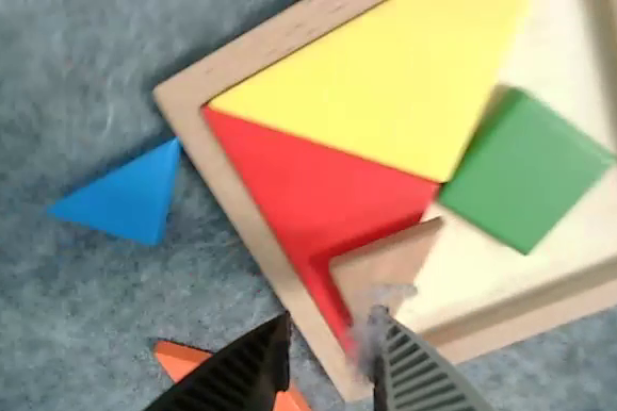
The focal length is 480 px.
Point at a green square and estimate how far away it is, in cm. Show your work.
Pixel: (524, 170)
Endpoints: (473, 139), (569, 209)
Size in pixels = sqrt((569 - 473)^2 + (209 - 139)^2) = 119 px
Physical size: about 3.4 cm
Distance = focal length * physical size / size in pixels = 480 * 3.4 / 119 = 13.7 cm
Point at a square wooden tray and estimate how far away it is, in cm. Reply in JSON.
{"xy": [189, 95], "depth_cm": 12.7}
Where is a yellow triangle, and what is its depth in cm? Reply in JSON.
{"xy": [396, 75], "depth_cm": 12.1}
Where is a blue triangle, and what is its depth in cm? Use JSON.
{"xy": [125, 197], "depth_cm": 14.1}
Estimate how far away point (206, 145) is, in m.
0.133
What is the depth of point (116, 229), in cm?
14.5
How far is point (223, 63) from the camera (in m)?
0.123
